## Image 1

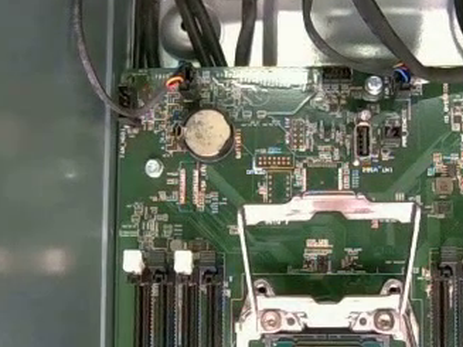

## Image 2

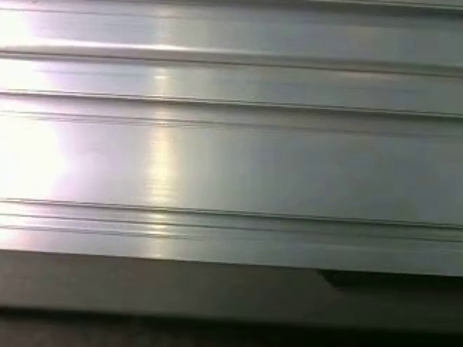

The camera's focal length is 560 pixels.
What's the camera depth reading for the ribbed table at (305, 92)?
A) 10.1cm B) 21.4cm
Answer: B
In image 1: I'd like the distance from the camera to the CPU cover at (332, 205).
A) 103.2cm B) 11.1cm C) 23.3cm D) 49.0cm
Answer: C
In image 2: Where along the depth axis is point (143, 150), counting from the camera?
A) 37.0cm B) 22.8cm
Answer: B
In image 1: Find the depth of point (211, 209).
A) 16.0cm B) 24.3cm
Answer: B
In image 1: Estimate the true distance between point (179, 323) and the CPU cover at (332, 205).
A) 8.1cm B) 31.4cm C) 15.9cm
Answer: A
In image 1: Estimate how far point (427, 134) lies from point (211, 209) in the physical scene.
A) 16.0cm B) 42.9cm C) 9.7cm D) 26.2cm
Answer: C
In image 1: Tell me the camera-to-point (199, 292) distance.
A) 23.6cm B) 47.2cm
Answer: A
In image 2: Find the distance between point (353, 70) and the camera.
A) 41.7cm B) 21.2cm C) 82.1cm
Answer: B
